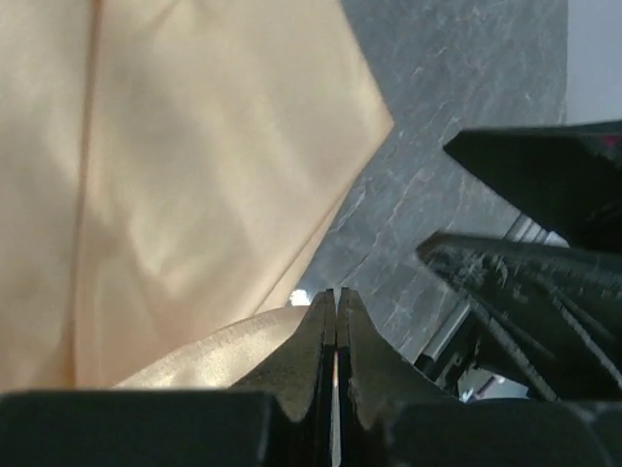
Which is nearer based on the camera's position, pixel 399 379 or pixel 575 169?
pixel 399 379

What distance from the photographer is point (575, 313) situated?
0.15 metres

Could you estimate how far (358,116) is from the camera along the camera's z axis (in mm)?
296

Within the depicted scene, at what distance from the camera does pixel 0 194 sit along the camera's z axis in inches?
6.70

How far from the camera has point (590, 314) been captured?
0.493 ft

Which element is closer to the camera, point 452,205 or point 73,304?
point 73,304

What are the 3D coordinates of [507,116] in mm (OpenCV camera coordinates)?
(180, -108, 450)

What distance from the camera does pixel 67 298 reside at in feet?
0.64

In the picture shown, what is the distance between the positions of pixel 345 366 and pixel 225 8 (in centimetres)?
17.6

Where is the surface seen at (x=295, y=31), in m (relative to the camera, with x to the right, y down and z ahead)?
(-0.007, -0.098, 0.245)

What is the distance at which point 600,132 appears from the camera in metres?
0.18

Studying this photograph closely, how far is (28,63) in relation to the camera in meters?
0.17

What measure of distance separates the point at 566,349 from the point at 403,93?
20.7 cm

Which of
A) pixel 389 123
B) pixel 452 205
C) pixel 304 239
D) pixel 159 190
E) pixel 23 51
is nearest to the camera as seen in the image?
pixel 23 51

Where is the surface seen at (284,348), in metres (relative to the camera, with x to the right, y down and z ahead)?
(-0.005, 0.023, 0.100)

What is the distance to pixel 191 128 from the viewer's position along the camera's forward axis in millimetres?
216

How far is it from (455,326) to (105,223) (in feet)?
1.18

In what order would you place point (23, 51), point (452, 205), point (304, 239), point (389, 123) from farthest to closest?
point (452, 205) > point (389, 123) > point (304, 239) > point (23, 51)

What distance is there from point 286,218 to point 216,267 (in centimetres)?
5.0

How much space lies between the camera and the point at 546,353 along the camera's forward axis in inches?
6.58

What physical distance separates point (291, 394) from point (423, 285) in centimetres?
34.4

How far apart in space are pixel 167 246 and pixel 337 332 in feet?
0.43

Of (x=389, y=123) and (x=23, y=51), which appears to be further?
(x=389, y=123)
